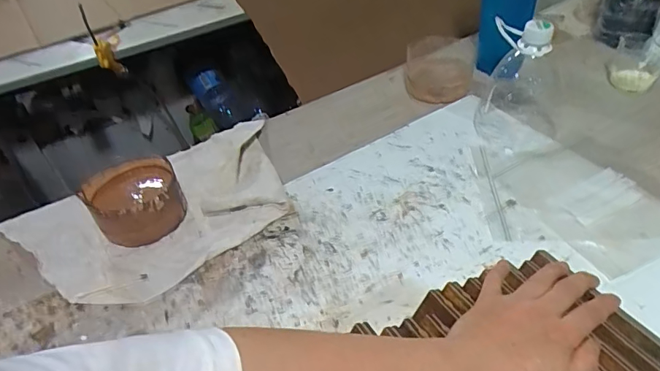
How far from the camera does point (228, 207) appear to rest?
575mm

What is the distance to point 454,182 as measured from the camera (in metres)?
0.591

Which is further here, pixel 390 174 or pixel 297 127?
pixel 297 127

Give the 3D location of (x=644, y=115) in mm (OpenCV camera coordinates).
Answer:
(437, -97, 652)

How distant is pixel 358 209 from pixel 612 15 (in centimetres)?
56.9

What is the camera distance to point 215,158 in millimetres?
694

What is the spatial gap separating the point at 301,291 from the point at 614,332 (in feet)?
0.920

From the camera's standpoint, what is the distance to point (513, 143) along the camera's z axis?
2.043 ft

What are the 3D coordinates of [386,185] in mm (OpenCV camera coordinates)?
(72, 0, 596)

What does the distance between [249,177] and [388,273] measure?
24.0cm

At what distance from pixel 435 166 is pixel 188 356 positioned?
446 mm

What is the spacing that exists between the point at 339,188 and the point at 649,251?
345 mm

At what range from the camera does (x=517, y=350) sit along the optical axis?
0.332 m

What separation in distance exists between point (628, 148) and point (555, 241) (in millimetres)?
203

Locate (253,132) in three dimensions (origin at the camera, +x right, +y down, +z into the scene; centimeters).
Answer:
(-11.7, -8.1, 71.8)

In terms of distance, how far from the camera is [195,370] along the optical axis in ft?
0.759

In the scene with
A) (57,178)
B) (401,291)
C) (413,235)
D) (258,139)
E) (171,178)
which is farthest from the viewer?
(57,178)

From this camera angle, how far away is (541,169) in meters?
0.586

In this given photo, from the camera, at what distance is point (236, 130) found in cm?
73.5

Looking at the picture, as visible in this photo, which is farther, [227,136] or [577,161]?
[227,136]

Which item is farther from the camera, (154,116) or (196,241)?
(154,116)

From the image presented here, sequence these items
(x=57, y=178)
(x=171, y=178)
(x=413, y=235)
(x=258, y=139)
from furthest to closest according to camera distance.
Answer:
(x=57, y=178) > (x=258, y=139) > (x=171, y=178) > (x=413, y=235)

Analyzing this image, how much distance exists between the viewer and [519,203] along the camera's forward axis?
1.816 feet
